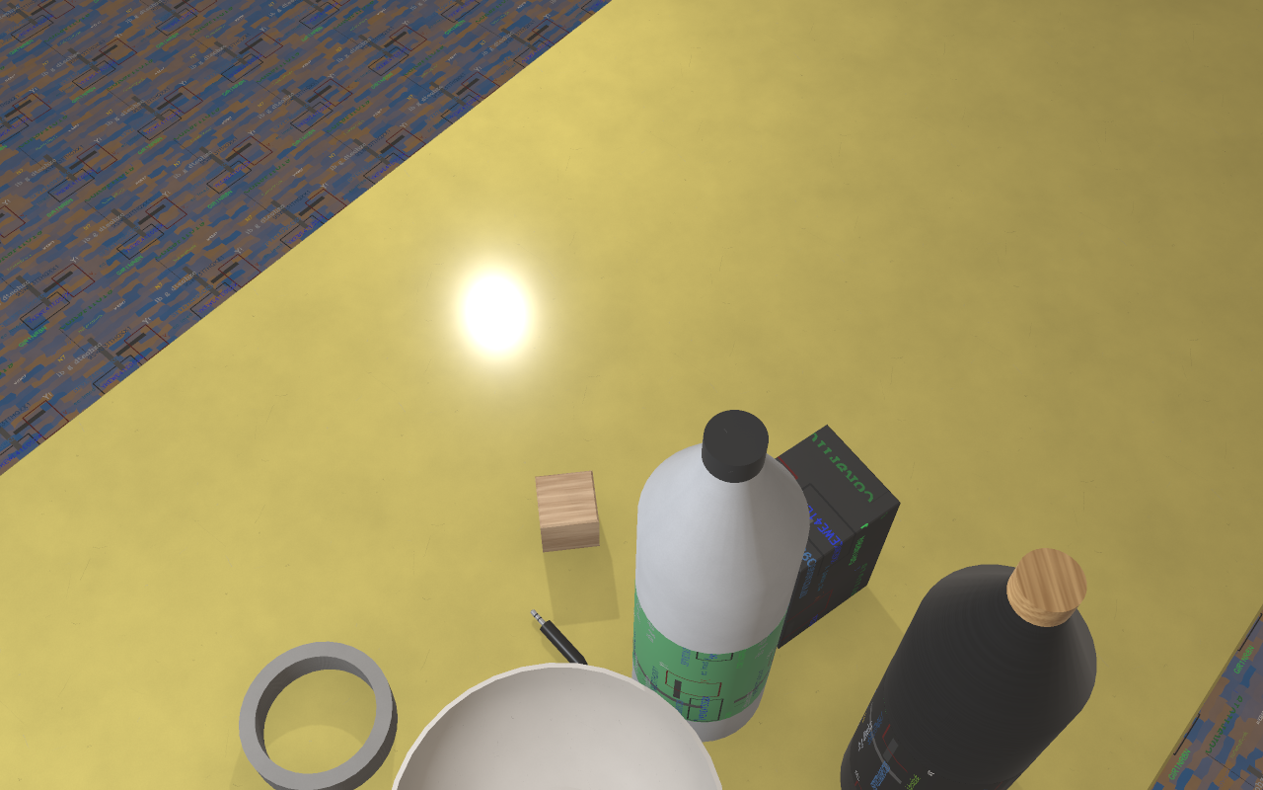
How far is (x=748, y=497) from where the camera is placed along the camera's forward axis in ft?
1.95

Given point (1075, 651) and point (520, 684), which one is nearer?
point (1075, 651)

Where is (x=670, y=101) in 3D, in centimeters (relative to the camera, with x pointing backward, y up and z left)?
(-112.8, 26.1, -3.5)

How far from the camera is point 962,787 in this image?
0.66 m

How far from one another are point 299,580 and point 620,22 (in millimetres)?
607

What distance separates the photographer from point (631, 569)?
2.898 feet

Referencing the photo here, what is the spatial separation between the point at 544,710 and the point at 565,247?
39.9 cm

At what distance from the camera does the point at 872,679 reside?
84.2cm

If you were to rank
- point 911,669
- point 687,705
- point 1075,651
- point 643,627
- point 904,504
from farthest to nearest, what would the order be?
point 904,504, point 687,705, point 643,627, point 911,669, point 1075,651

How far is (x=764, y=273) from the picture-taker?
40.37 inches

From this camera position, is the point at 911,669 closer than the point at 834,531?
Yes

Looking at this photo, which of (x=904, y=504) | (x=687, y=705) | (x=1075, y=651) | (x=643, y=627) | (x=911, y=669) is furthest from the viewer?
(x=904, y=504)

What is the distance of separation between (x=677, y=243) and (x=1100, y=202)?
362 millimetres

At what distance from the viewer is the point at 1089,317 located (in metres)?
1.00

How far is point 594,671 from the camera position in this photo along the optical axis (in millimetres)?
777

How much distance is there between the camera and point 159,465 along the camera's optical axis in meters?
0.92

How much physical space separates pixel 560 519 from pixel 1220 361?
53.1cm

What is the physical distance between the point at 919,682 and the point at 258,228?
1.90 metres

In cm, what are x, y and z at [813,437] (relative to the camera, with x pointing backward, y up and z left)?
(-79.8, -2.7, -11.5)

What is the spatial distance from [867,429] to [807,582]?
8.13 inches

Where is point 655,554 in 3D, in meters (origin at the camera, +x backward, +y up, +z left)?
(-0.630, -0.079, -0.012)

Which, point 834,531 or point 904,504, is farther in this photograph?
point 904,504

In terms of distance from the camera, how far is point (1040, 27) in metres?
1.19
